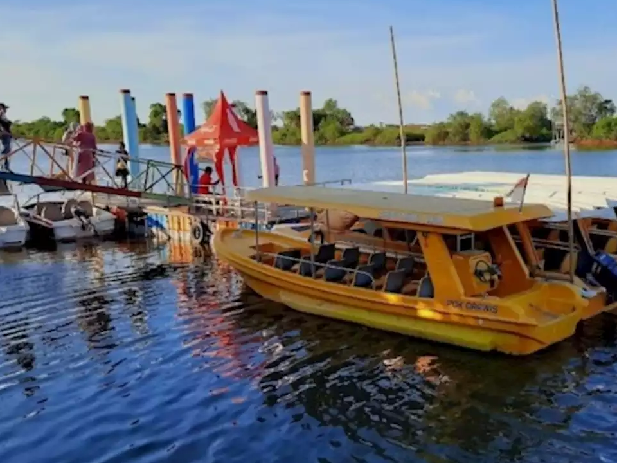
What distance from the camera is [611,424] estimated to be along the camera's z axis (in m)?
9.33

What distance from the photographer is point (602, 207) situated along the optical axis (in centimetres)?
1481

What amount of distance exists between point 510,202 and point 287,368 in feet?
18.9

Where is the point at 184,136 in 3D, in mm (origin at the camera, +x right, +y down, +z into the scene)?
(-4645, -3548, 27335)

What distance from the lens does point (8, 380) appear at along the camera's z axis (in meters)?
12.1

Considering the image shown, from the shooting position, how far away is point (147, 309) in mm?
16177

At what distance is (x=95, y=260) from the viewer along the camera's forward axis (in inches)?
895

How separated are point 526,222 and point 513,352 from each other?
4.79 m

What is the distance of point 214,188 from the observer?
88.5ft

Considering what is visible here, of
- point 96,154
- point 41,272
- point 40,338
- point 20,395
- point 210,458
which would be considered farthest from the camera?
point 96,154

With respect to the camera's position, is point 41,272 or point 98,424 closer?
point 98,424

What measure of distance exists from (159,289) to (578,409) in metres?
11.2

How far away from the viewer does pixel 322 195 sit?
14.9 m

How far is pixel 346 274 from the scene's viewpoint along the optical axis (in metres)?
14.9

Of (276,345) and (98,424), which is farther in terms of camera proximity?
(276,345)

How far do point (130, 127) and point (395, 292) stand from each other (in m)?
19.8

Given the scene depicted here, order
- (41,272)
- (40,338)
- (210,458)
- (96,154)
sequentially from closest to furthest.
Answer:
(210,458) → (40,338) → (41,272) → (96,154)

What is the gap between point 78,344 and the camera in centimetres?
1389

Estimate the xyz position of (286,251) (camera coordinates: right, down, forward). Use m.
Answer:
(-0.51, 0.45, 16.64)

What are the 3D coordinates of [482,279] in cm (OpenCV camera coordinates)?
(312, 86, 1273)

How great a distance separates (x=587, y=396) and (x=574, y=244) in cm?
594

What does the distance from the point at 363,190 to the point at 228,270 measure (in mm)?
5268

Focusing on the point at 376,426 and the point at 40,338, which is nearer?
the point at 376,426
